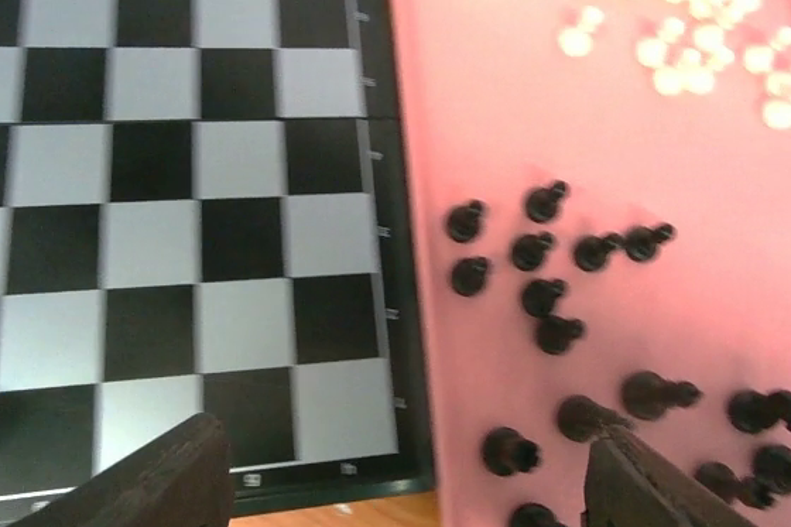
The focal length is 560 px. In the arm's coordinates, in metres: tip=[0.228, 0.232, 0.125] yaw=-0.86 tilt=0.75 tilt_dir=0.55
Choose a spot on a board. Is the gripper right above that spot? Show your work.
Board: pixel (178, 239)
Spot straight below the gripper: (373, 440)
Offset right in the picture ≈ -0.072 m
Offset up in the picture ≈ 0.068 m
Picture right, in the arm's axes = (cos(yaw), sin(yaw)) = (cos(-0.86), sin(-0.86)) = (0.652, -0.758)
Picture up, in the arm's axes = (-sin(yaw), cos(yaw)) = (0.758, 0.652)
Move = offset right · picture right + offset up · picture up = -0.072 · (0.652, -0.758) + 0.068 · (0.758, 0.652) = (0.005, 0.099) m
New position = tip + move = (0.228, 0.232) + (0.005, 0.099) = (0.233, 0.331) m
Distance to move = √(0.005² + 0.099²) = 0.099 m
Lined up (within 0.02 m)? 0.099 ≥ 0.02, so no
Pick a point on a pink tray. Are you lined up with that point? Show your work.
Pink tray: pixel (747, 303)
Spot straight below the gripper: (373, 440)
Offset right in the picture ≈ 0.164 m
Offset up in the picture ≈ 0.058 m
Picture right, in the arm's axes = (cos(yaw), sin(yaw)) = (cos(-0.86), sin(-0.86)) = (0.652, -0.758)
Picture up, in the arm's axes = (-sin(yaw), cos(yaw)) = (0.758, 0.652)
Move = offset right · picture right + offset up · picture up = 0.164 · (0.652, -0.758) + 0.058 · (0.758, 0.652) = (0.151, -0.086) m
New position = tip + move = (0.228, 0.232) + (0.151, -0.086) = (0.379, 0.146) m
Distance to move = √(0.151² + (-0.086)²) = 0.174 m
Lined up (within 0.02 m)? 0.174 ≥ 0.02, so no
